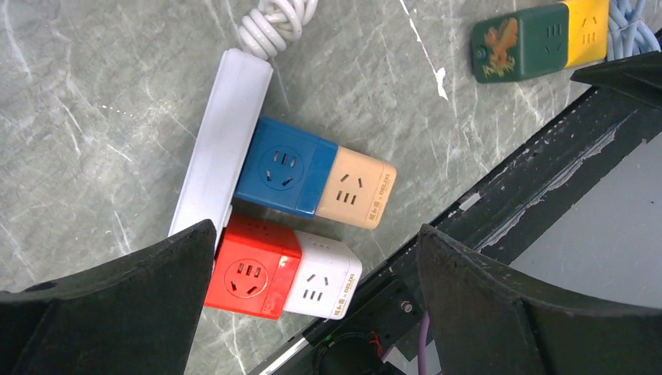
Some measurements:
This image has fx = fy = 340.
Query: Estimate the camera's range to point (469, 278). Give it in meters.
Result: 0.091 meters
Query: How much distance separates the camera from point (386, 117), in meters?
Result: 0.325 meters
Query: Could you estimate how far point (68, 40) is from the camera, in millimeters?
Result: 229 millimeters
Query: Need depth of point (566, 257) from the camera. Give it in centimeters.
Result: 46.2 centimeters
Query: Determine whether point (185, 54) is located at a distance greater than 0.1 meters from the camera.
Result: yes
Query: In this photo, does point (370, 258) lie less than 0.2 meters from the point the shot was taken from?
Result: no
